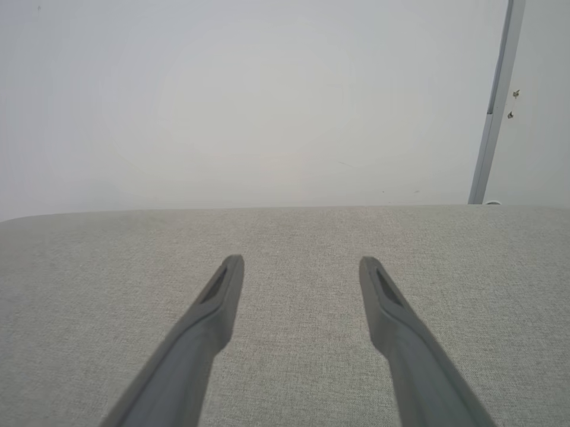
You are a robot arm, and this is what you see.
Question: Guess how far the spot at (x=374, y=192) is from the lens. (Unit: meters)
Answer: approx. 0.589 meters

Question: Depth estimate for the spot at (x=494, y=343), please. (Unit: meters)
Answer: approx. 0.206 meters

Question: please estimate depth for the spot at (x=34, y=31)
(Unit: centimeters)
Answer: approx. 52.5 centimeters

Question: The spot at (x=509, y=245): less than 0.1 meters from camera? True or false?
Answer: false

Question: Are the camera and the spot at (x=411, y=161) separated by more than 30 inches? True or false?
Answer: false

